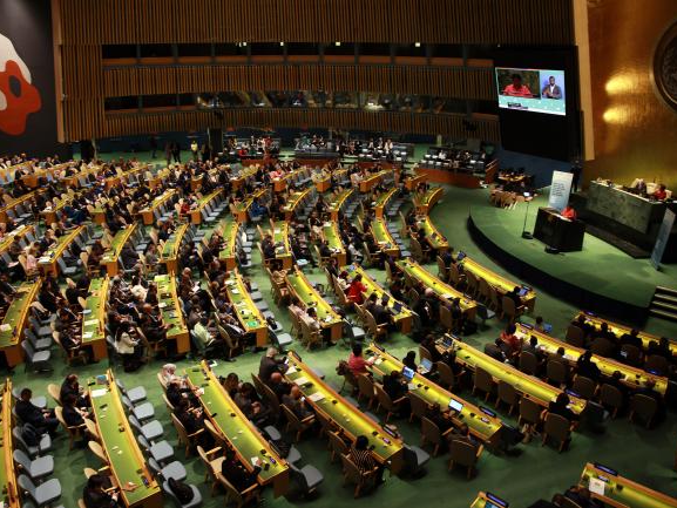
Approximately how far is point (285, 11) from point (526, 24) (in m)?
12.3

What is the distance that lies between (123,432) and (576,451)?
7848 mm

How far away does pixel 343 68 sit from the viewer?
3094 cm

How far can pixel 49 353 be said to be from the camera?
1226 cm

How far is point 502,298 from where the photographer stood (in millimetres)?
14626

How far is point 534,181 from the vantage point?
27.0 meters

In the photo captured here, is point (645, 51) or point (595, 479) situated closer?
point (595, 479)

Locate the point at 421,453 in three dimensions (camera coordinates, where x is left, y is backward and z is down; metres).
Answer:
(-1.38, -9.38, 3.31)

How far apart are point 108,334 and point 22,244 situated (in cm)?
756

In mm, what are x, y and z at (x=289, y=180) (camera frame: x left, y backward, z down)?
(2287, -25977, -3426)

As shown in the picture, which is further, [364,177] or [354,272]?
[364,177]

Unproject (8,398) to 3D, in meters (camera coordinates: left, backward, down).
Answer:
(6.00, -10.05, 2.62)

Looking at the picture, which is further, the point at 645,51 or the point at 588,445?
the point at 645,51

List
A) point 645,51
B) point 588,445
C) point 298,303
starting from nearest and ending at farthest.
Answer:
point 588,445 → point 298,303 → point 645,51

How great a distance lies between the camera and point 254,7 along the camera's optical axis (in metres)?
29.4

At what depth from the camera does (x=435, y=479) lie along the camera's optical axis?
9.35m

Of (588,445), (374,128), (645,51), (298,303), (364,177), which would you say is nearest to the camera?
(588,445)

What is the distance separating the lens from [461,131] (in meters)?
29.4

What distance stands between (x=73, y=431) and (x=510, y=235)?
49.1 ft

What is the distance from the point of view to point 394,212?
22.9 metres

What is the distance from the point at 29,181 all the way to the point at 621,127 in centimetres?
2366

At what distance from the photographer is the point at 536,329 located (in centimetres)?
1312

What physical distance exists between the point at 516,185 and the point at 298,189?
994 cm
